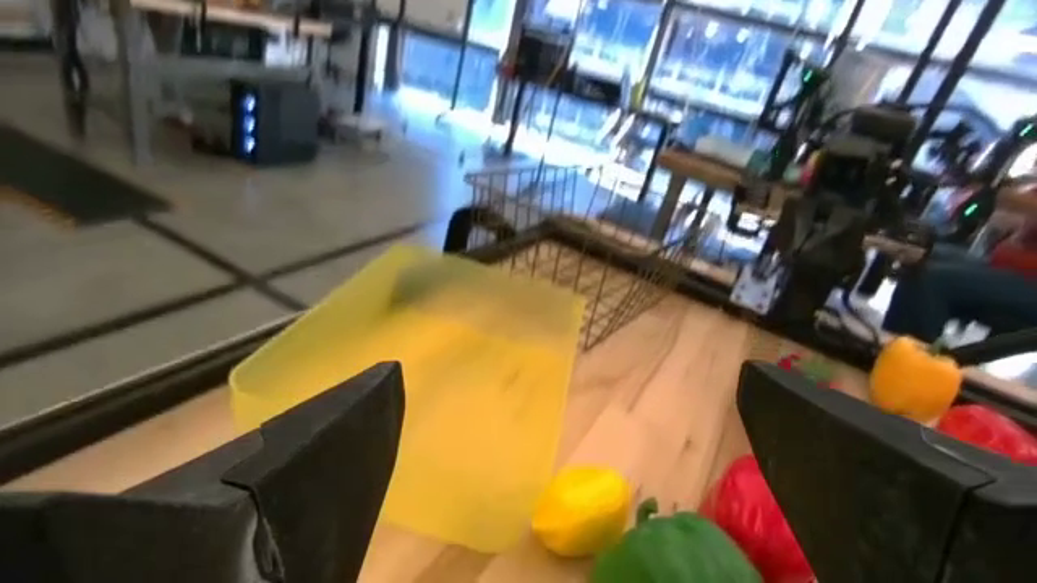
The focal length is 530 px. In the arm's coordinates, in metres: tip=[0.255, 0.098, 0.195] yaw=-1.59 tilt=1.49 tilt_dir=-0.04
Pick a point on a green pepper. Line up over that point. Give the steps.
Green pepper: at (689, 548)
Where the gripper would land: below the picture
Gap right in the picture ≈ 0.102 m
Gap up in the picture ≈ 0.085 m
Picture right, in the arm's axes = (cos(yaw), sin(yaw)) = (cos(-1.59), sin(-1.59)) = (-0.019, -1.000)
Picture up, in the arm's axes = (-sin(yaw), cos(yaw)) = (1.000, -0.019)
Move = gap right × picture right + gap up × picture up = 0.102 × (-0.019, -1.000) + 0.085 × (1.000, -0.019) = (0.083, -0.104) m
New position = tip + move = (0.255, 0.098) + (0.083, -0.104) = (0.338, -0.006) m
Distance to move = √(0.083² + (-0.104)²) = 0.133 m
Lined up before the move (within 0.02 m)? 0.133 ≥ 0.02, so no
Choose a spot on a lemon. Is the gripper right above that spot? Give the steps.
Lemon: at (582, 506)
Where the gripper would land: below the picture
Gap right in the picture ≈ 0.064 m
Gap up in the picture ≈ 0.130 m
Picture right, in the arm's axes = (cos(yaw), sin(yaw)) = (cos(-1.59), sin(-1.59)) = (-0.019, -1.000)
Picture up, in the arm's axes = (-sin(yaw), cos(yaw)) = (1.000, -0.019)
Move = gap right × picture right + gap up × picture up = 0.064 × (-0.019, -1.000) + 0.130 × (1.000, -0.019) = (0.129, -0.066) m
New position = tip + move = (0.255, 0.098) + (0.129, -0.066) = (0.384, 0.032) m
Distance to move = √(0.129² + (-0.066)²) = 0.145 m
Lined up (within 0.02 m)? 0.145 ≥ 0.02, so no
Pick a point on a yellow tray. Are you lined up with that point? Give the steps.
Yellow tray: at (425, 381)
Where the gripper would land: below the picture
Gap right in the picture ≈ -0.045 m
Gap up in the picture ≈ 0.272 m
Picture right, in the arm's axes = (cos(yaw), sin(yaw)) = (cos(-1.59), sin(-1.59)) = (-0.019, -1.000)
Picture up, in the arm's axes = (-sin(yaw), cos(yaw)) = (1.000, -0.019)
Move = gap right × picture right + gap up × picture up = -0.045 × (-0.019, -1.000) + 0.272 × (1.000, -0.019) = (0.273, 0.040) m
New position = tip + move = (0.255, 0.098) + (0.273, 0.040) = (0.528, 0.138) m
Distance to move = √(0.273² + 0.040²) = 0.276 m
Lined up (within 0.02 m)? 0.276 ≥ 0.02, so no
